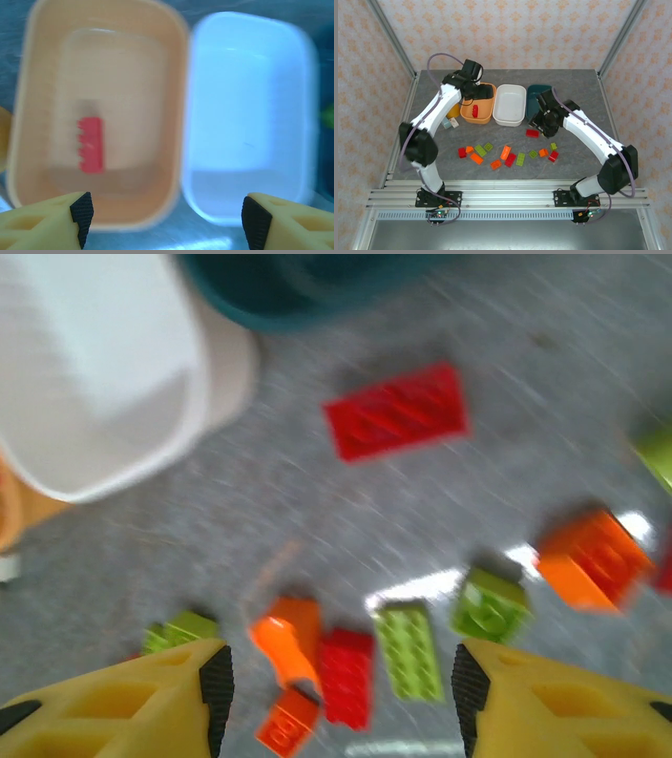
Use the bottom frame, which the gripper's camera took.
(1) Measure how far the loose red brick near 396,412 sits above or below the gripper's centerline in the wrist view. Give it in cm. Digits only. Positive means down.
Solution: -2.6
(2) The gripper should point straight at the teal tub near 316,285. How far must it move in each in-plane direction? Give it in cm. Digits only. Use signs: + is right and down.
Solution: -1.2, -8.1
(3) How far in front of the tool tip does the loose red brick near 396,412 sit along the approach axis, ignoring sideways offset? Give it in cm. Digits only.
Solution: 12.6
